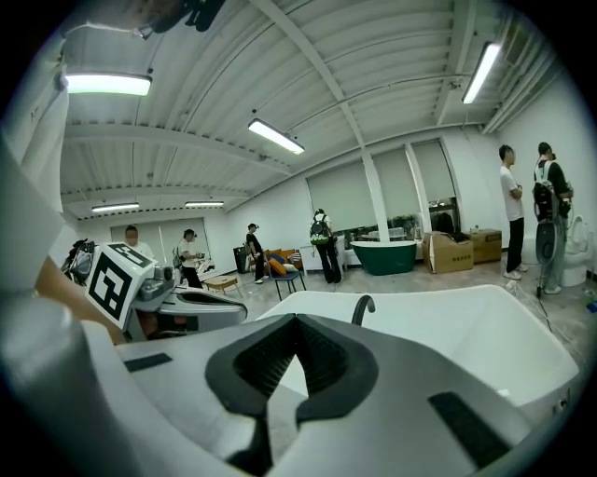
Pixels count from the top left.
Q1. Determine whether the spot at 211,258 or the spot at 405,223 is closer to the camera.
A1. The spot at 405,223

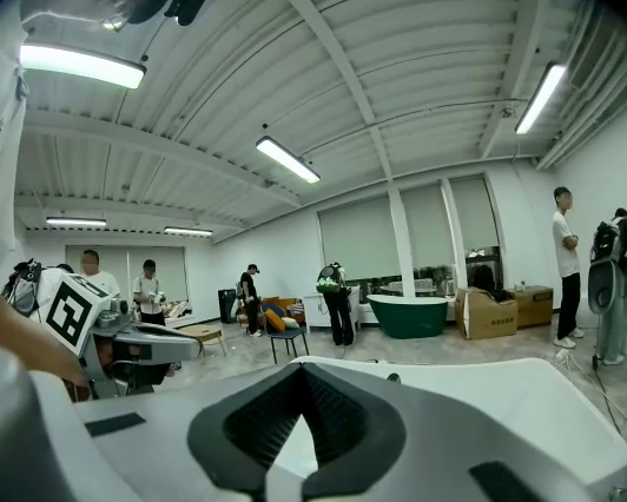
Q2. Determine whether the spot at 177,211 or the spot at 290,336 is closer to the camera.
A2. The spot at 290,336

